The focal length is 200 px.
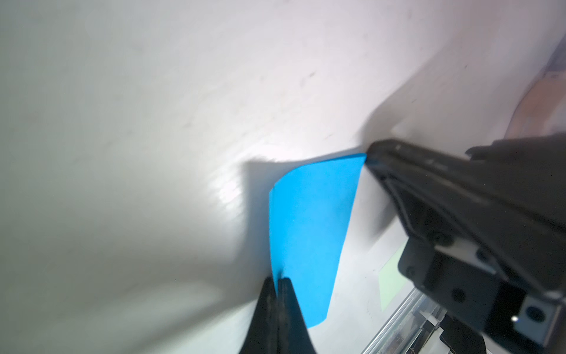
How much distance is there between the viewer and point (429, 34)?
8.3 centimetres

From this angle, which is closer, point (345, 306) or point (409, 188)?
point (409, 188)

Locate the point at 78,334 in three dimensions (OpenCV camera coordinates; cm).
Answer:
(-5.6, 4.2, 5.5)

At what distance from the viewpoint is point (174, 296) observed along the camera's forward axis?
0.068 meters

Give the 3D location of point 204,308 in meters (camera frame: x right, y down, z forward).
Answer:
(-0.030, 0.050, 0.078)

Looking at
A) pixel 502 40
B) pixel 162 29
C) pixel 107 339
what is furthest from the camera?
pixel 502 40

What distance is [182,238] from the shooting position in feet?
0.199

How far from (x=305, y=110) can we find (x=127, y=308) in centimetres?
7.9

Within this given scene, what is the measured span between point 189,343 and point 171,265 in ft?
0.141

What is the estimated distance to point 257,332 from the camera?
62 millimetres

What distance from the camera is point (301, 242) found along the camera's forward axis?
9.4 centimetres

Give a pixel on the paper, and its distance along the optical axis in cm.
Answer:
(312, 229), 9.5 cm

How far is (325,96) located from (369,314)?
0.253 meters

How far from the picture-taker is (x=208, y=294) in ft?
0.251

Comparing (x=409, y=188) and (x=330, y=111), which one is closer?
(x=330, y=111)

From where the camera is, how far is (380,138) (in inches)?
3.75

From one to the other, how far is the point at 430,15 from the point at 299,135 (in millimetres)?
72

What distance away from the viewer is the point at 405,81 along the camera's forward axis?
0.087 m
